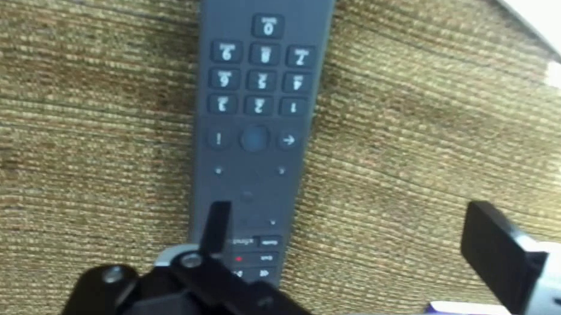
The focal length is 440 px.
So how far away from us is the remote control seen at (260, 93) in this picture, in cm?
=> 16.2 centimeters
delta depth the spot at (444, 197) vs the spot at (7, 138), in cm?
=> 5.8 centimeters
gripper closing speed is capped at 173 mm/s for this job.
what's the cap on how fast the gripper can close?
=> it's capped at 173 mm/s.
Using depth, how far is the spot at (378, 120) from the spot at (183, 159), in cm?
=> 8.6 centimeters
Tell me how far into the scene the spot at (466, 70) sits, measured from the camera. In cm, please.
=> 19.7 centimeters
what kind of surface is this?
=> brown woven fabric
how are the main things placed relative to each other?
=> the dark remote is lying on the brown woven fabric, with part of the black gripper in front of its lower end.
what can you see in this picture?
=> a dark remote control, brown woven fabric, black gripper parts, and bits of something white at the edges.
